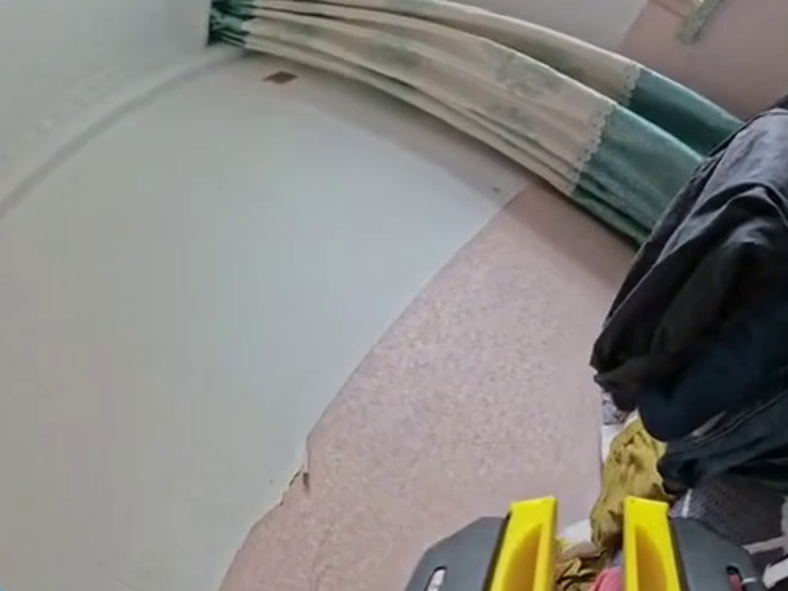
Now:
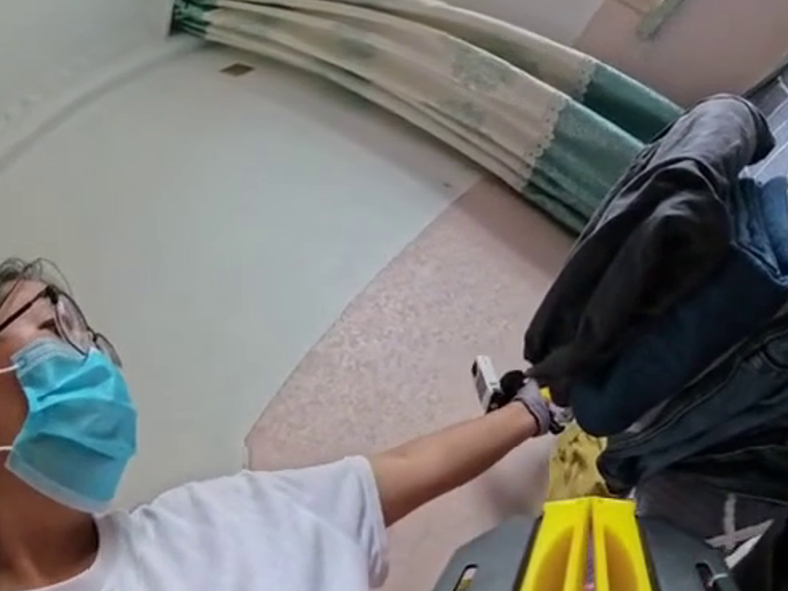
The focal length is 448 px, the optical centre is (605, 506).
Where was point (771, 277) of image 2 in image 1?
out of view
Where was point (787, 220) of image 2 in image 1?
out of view
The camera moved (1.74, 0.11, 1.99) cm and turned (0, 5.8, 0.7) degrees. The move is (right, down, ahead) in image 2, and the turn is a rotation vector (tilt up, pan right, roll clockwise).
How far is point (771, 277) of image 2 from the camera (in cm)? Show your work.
Match in image 1: out of view, so can't triangulate
Depth ≈ 21.4 cm
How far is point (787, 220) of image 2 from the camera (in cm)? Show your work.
Match in image 1: out of view, so can't triangulate
Depth ≈ 24.4 cm
